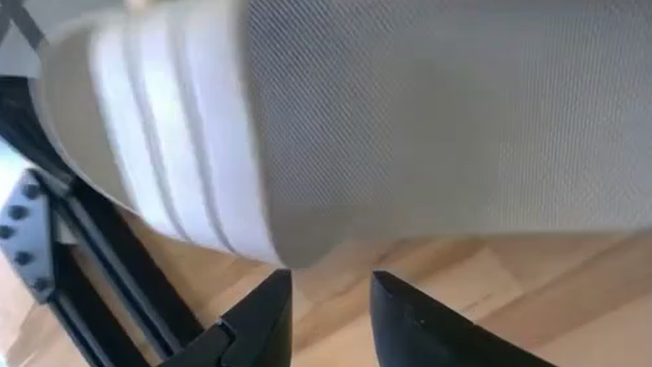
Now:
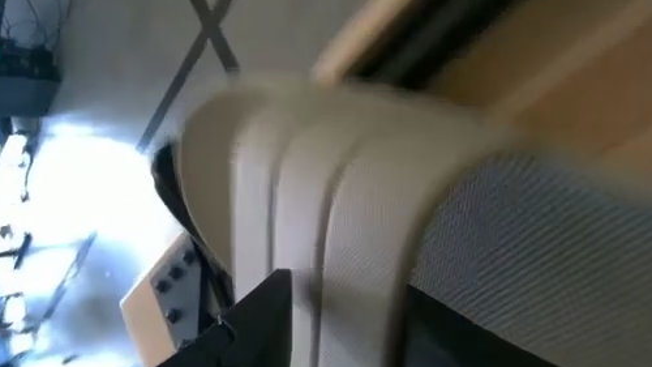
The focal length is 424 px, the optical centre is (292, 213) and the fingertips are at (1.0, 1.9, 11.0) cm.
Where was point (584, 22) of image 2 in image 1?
out of view
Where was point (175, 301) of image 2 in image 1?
[21, 243]
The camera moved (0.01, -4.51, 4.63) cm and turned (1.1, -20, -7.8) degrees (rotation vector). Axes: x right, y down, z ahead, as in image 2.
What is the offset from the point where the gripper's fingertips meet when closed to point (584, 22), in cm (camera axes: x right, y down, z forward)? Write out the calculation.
In image 1: out of view, so can't triangulate
Estimated depth ≈ 11.8 cm
Right of the camera ≈ 8.3 cm
Down from the camera ≈ -5.4 cm
From the fingertips = (right, down, depth) − fingertips = (8.3, -5.4, 11.8) − (1.0, 1.9, 11.0) = (7.3, -7.3, 0.8) cm
Would the fingertips close on that exact spot? no
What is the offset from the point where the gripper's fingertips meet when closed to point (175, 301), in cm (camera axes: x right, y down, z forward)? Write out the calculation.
In image 1: (21, 243)
Lens distortion: small
Corrected for the turn = (21, 243) rotated by (-1.1, 20, 7.8) degrees = (195, 224)
Shift in y = 224 − 301 = -77 px
Pixels from centre = 224 − 213 = 11 px
Depth = (focal length × move down − pixels from centre × move ahead) ÷ shift = (424 × (-4.51) − 11 × 4.63) ÷ (-77) = (-1912.24 − 50.93) ÷ (-77) = -1963.17 ÷ (-77) = 25.5 cm
Right of the camera = (x − centre x) × depth ÷ focal length = (175 − 292) × 25.5 ÷ 424 = -7.0 cm
Down from the camera = (y − centre y) × depth ÷ focal length = (301 − 213) × 25.5 ÷ 424 = 5.3 cm
From the fingertips = (right, down, depth) − fingertips = (-7.0, 5.3, 25.5) − (1.0, 1.9, 11.0) = (-8.0, 3.4, 14.5) cm
Would the fingertips close on that exact spot? no
